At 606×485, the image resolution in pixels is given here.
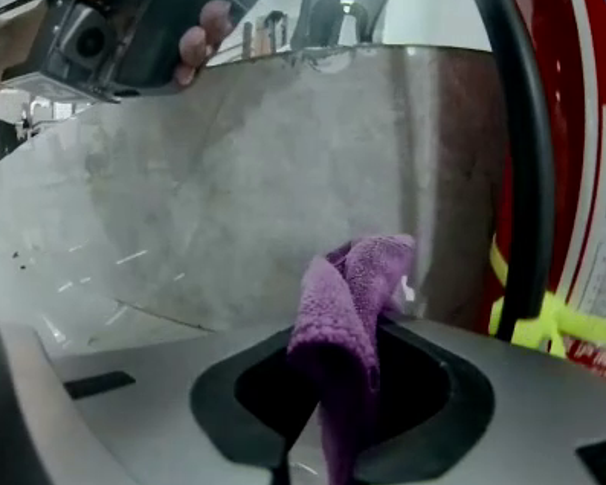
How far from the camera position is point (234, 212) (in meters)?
0.210

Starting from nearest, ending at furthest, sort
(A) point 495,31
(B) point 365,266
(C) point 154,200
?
(A) point 495,31
(B) point 365,266
(C) point 154,200

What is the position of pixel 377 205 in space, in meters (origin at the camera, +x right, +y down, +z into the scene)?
(0.057, -0.028, 0.169)

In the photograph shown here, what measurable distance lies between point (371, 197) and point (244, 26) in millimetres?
186

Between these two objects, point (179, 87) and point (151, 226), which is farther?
point (151, 226)

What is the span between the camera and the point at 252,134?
0.179 metres

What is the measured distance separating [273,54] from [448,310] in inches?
10.60

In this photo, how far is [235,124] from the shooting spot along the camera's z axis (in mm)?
180

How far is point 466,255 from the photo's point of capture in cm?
16.2

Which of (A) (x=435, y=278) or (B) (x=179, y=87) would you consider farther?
(A) (x=435, y=278)

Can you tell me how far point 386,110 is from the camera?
0.462 feet

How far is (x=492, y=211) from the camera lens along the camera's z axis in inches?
5.62

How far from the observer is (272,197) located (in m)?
0.193

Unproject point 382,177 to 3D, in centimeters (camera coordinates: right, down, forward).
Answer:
(5.9, -4.8, 16.0)

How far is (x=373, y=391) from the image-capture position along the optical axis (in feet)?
0.279

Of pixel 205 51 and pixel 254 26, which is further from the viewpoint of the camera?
pixel 254 26

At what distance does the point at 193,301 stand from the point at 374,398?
241mm

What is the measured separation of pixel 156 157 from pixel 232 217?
0.359 feet

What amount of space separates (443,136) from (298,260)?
6.19 inches

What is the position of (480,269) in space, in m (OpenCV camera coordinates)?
(0.148, 0.029, 0.162)

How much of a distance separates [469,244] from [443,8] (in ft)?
0.645

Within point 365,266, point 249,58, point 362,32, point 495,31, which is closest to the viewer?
point 495,31

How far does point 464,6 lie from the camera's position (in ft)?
0.293
